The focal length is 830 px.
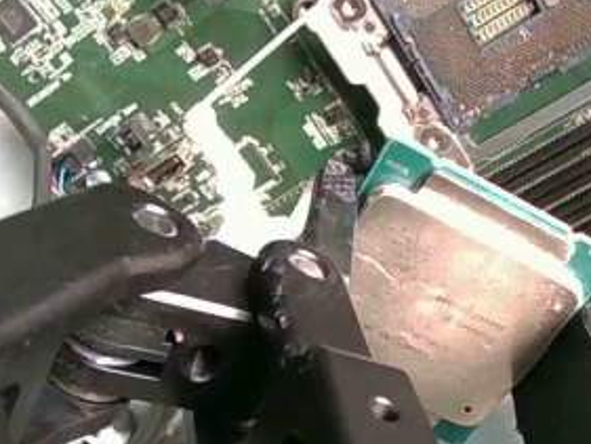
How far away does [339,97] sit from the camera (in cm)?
25.9

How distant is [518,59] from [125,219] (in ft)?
0.56

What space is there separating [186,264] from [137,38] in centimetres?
16.0

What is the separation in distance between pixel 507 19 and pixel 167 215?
0.16 metres

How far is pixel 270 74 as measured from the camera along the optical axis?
25.9cm

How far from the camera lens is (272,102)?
0.860 feet

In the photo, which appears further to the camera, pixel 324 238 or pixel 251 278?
pixel 324 238

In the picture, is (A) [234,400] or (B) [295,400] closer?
(B) [295,400]

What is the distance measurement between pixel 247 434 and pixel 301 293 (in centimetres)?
2.0

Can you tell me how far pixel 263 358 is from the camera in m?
0.11

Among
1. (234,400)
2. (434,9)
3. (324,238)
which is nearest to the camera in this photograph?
(234,400)

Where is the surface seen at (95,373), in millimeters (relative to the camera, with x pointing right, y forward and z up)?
(-25, 109, -20)

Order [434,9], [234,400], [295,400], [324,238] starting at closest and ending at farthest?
[295,400] → [234,400] → [324,238] → [434,9]

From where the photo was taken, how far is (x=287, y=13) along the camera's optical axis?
0.824 ft

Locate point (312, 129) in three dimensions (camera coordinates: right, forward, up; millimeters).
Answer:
(6, 265, 28)

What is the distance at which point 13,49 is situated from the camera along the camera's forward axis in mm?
265

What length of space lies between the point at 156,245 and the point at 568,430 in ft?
0.23

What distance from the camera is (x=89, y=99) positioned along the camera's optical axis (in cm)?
26.9

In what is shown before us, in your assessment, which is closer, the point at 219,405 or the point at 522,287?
the point at 219,405

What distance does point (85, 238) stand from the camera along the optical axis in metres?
0.10

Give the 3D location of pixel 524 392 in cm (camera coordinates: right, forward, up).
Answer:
(4.1, 14.5, -3.1)

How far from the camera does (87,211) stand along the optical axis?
10.6cm
